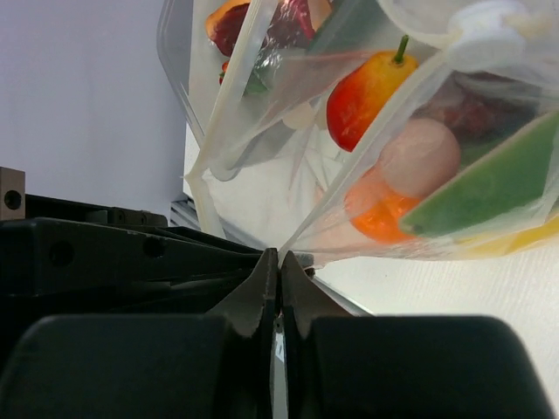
Q1. Distance of the surface at x=362, y=257 from the lens? A rough figure will do. Answer in a sentence.
A1. The camera is 406 millimeters from the surface at x=362, y=257.

Q2. In this picture, how far from the camera is the red-orange pepper seen at x=367, y=87? A rough figure will do. Answer in a sentence.
A2. It's roughly 209 millimeters from the lens.

